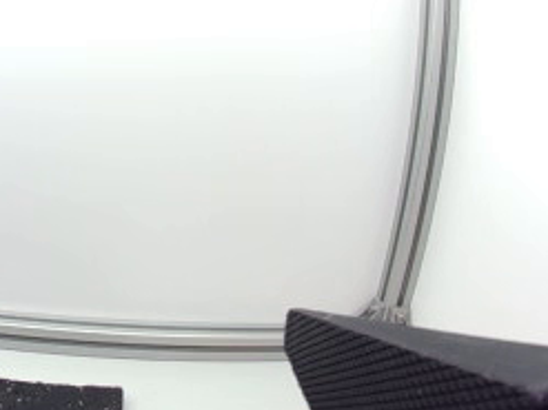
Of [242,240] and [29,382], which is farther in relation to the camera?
[242,240]

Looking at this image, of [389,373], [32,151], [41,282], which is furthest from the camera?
[41,282]

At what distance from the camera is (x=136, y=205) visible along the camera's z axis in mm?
605

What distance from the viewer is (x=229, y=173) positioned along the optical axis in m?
0.624

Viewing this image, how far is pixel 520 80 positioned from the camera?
49.1 centimetres

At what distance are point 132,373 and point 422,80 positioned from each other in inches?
20.44

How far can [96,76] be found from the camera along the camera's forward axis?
0.548 metres

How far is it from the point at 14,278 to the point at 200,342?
0.258 m

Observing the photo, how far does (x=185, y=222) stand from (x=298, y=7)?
0.994 feet

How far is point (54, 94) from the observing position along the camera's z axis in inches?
21.23

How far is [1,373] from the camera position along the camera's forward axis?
1.677ft

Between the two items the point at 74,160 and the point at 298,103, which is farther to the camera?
the point at 298,103

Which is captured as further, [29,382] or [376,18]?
[376,18]

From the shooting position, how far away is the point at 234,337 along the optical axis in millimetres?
642

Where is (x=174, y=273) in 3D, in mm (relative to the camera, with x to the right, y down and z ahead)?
(-128, 90, 642)

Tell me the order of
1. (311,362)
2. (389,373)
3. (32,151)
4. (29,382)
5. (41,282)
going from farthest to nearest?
(41,282)
(32,151)
(29,382)
(311,362)
(389,373)

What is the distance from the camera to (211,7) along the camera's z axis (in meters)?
0.560

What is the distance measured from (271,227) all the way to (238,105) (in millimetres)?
163

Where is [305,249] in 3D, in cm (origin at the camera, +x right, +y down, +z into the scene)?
(4.3, 5.9, 67.9)

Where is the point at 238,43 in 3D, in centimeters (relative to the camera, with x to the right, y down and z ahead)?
(-3.7, -19.2, 58.1)

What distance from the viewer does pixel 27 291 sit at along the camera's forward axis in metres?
0.597

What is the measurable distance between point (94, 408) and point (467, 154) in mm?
518

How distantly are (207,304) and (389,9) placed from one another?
458 mm
